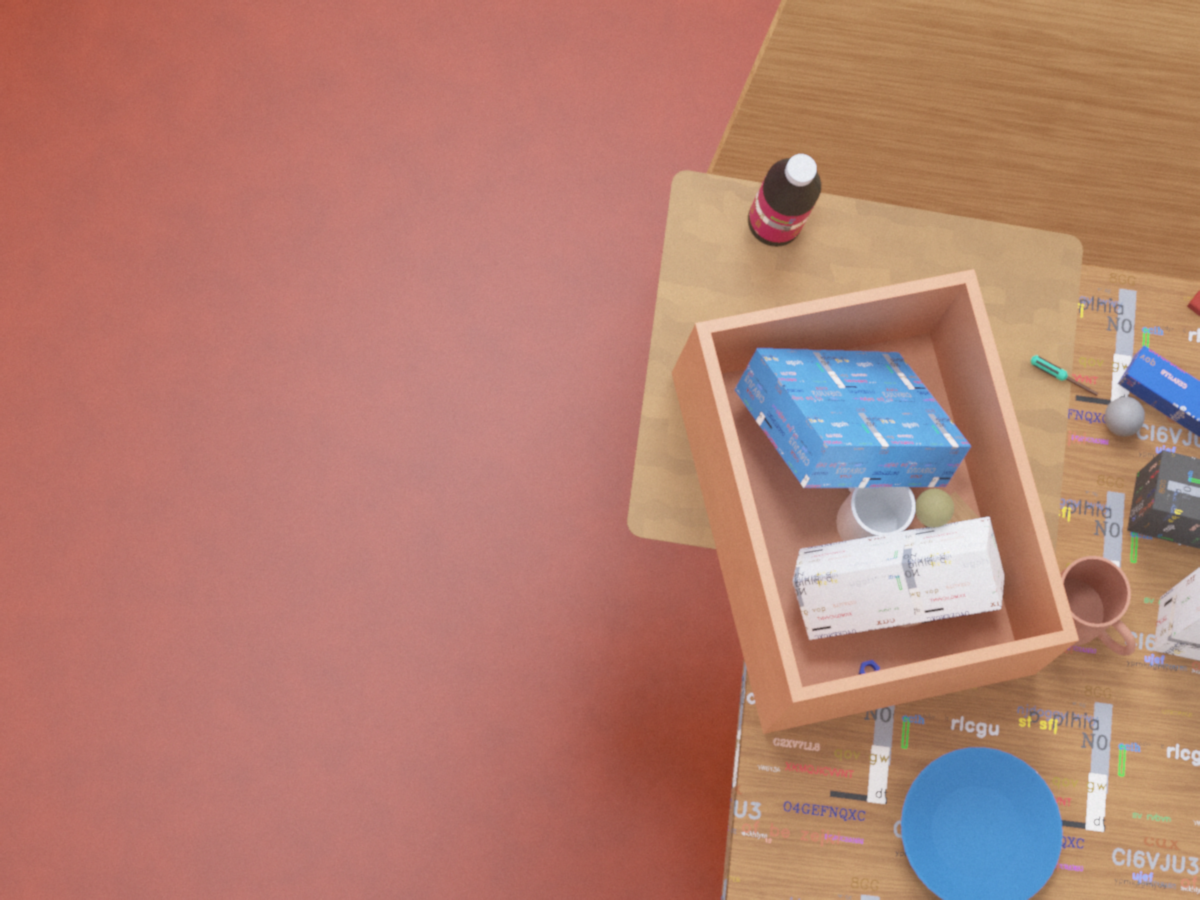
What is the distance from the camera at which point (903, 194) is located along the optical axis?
4.047 meters

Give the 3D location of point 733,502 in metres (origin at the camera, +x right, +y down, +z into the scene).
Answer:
(0.135, 0.053, 3.094)

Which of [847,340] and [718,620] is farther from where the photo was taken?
[718,620]

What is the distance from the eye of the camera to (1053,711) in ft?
10.552

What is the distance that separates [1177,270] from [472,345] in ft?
3.201

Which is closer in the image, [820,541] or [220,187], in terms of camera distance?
[820,541]

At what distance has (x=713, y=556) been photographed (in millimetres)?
4125

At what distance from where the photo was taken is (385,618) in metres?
4.047

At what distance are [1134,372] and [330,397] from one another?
1.253m

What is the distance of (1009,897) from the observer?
313.6 cm

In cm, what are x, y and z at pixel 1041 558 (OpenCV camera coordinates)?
(44.6, 11.0, 308.6)

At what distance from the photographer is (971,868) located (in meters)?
3.155

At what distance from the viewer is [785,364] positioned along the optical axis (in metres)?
3.137

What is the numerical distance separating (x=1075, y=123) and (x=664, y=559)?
821 millimetres

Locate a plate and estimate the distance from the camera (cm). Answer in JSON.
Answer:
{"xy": [981, 826], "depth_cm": 316.9}

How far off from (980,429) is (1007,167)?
0.808 meters

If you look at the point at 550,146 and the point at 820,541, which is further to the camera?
the point at 550,146

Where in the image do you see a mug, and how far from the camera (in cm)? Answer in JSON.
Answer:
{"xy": [875, 512], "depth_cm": 324.3}

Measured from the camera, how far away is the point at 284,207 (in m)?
4.186
